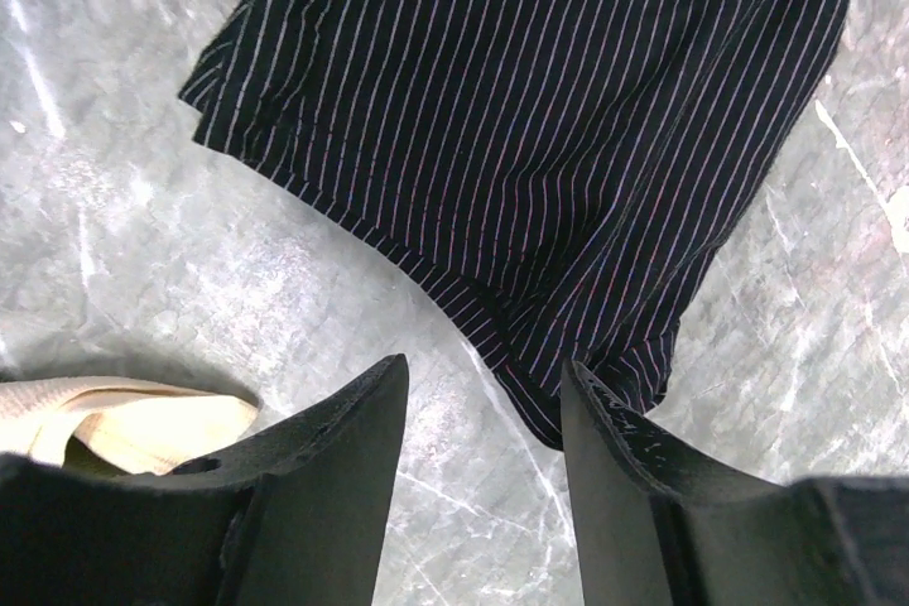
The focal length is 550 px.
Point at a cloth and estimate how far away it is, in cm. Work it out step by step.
Pixel: (144, 423)
Endpoints: (108, 463), (117, 377)
Apparent size = sqrt((117 - 108)**2 + (463 - 377)**2) = 86 px
True size ~ 2.9 cm
Depth = focal length * true size / apparent size = 550 * 2.9 / 86 = 18.5 cm
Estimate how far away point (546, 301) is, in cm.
18.4
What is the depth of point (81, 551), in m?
0.039
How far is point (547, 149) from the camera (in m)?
0.180
